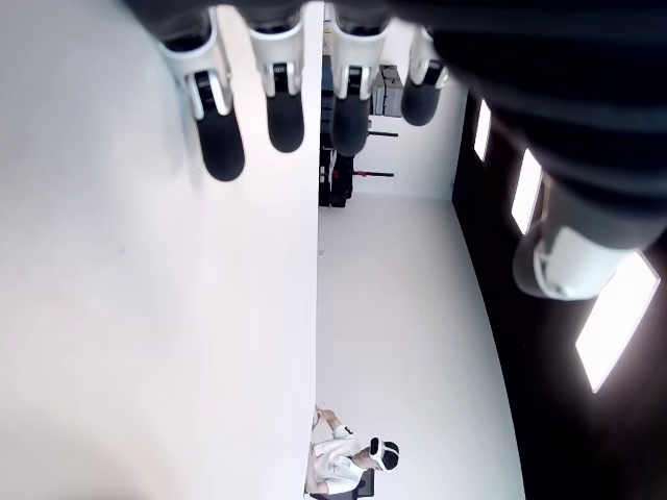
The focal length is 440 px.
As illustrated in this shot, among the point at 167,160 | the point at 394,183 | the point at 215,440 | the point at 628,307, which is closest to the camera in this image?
the point at 167,160

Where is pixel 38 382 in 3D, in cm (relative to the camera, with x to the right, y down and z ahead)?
(-4.1, 1.7, 4.7)

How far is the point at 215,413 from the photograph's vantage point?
5.82 inches

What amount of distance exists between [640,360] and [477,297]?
145.3 cm

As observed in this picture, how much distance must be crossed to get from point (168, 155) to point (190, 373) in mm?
63

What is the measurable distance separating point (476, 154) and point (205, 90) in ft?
10.856

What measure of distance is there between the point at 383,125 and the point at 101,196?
3.339 metres

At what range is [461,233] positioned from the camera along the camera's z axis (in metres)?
3.339

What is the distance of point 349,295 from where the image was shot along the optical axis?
283.0 cm

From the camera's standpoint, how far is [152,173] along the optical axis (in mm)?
81

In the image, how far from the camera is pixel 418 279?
2.985 meters

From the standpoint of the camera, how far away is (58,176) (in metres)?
0.050

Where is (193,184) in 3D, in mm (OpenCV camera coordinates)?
(-36, -19, 107)

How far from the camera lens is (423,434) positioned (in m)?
2.231

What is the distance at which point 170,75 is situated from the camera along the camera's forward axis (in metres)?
0.083

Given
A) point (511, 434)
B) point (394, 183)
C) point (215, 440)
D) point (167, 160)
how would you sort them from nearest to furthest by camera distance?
point (167, 160) → point (215, 440) → point (511, 434) → point (394, 183)

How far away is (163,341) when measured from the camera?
0.097 metres

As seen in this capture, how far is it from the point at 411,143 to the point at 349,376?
188.1 centimetres

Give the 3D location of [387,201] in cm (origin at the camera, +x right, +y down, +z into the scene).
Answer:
(44.2, -45.8, 349.1)

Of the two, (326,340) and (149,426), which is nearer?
(149,426)

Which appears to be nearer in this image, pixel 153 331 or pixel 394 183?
pixel 153 331

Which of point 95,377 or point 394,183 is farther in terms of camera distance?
point 394,183

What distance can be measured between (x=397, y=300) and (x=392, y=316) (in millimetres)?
136
